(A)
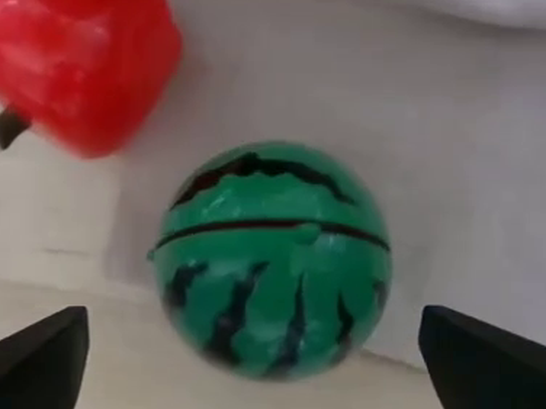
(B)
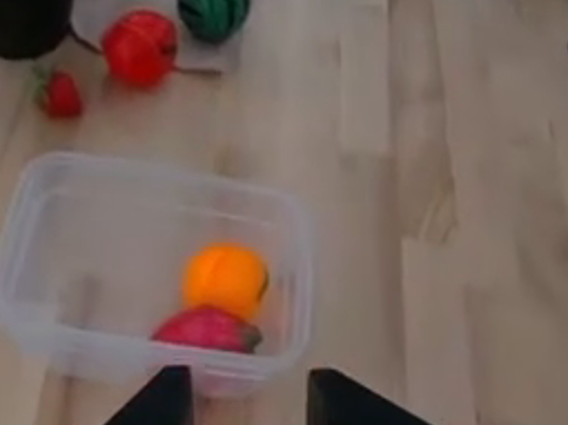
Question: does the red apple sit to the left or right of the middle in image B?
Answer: left

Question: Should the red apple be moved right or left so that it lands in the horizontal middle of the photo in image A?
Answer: right

